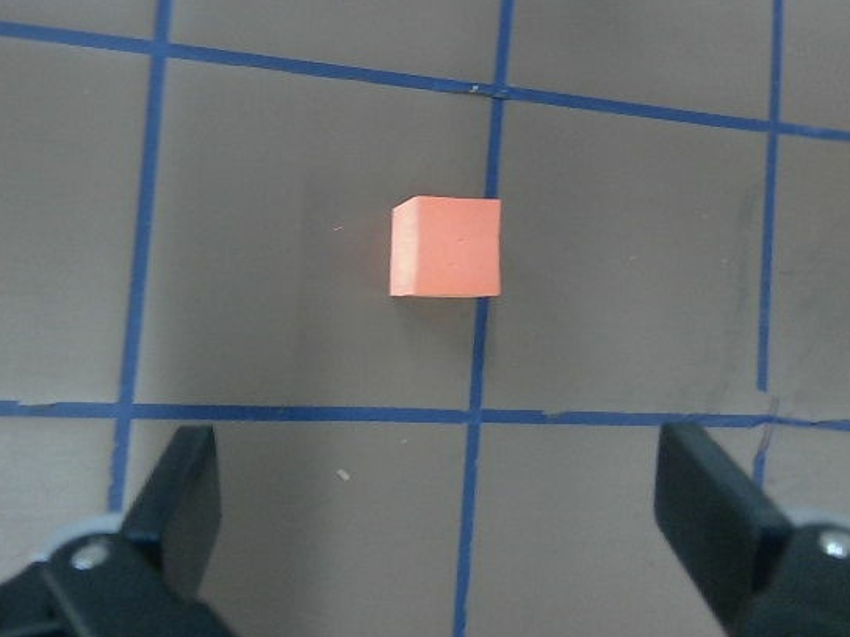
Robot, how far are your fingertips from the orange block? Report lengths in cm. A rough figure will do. 31 cm
